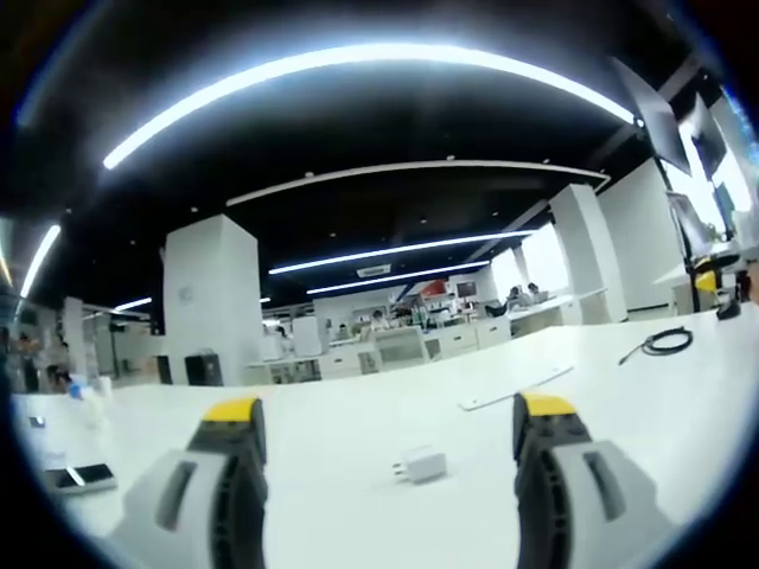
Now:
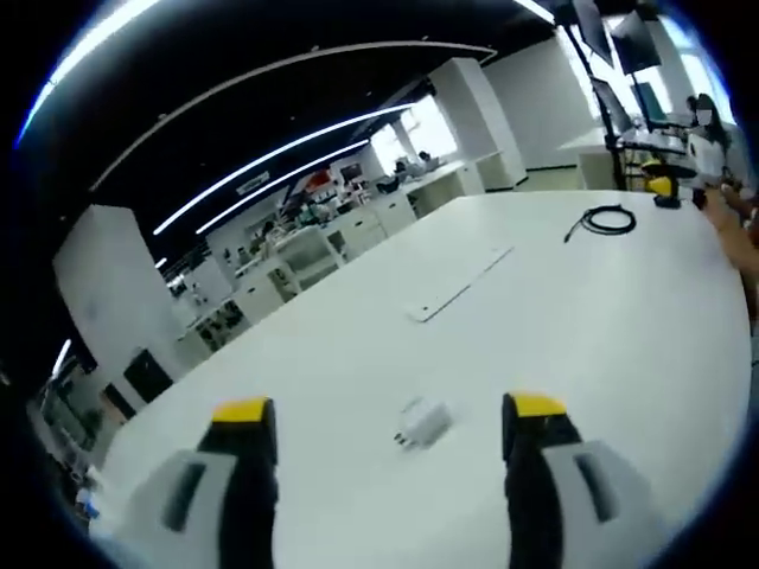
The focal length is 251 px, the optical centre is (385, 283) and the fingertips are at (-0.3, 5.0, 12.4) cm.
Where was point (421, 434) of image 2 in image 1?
[417, 473]
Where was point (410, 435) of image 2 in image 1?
[408, 469]
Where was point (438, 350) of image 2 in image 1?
[467, 428]
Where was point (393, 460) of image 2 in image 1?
[383, 485]
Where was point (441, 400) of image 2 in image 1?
[446, 452]
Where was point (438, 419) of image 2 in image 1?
[438, 464]
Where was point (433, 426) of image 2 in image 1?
[431, 470]
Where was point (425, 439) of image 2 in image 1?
[419, 478]
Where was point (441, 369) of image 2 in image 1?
[463, 440]
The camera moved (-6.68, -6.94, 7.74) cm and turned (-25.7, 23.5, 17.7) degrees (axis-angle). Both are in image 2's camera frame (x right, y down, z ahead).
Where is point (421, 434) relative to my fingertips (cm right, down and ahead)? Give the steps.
Match in image 1: (417, 473)
Lens distortion: too large to triangulate
Depth ~ 23.5 cm
Right of the camera ~ 3.9 cm
Down from the camera ~ 16.4 cm
Offset = (right, down, depth) - fingertips = (3.9, 16.4, 23.5) - (-0.3, 5.0, 12.4) = (4.2, 11.4, 11.1) cm
Between the fingers? no
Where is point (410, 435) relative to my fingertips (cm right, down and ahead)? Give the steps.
Match in image 1: (408, 469)
Lens distortion: too large to triangulate
Depth ~ 22.9 cm
Right of the camera ~ 2.7 cm
Down from the camera ~ 16.1 cm
Offset = (right, down, depth) - fingertips = (2.7, 16.1, 22.9) - (-0.3, 5.0, 12.4) = (3.0, 11.1, 10.5) cm
Between the fingers? no
